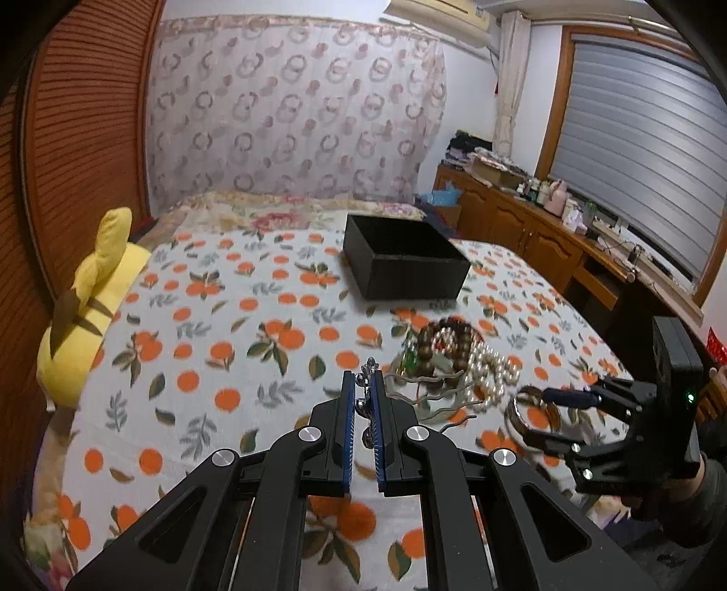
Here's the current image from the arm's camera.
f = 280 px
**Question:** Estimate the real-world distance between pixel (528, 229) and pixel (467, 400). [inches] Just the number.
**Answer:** 62.0

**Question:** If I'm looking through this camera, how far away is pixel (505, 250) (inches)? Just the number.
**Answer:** 21.8

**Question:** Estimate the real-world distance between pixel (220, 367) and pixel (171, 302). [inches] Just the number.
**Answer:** 4.6

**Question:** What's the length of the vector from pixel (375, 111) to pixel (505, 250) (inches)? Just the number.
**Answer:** 72.2

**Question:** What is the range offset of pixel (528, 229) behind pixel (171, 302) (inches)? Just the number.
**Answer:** 45.2

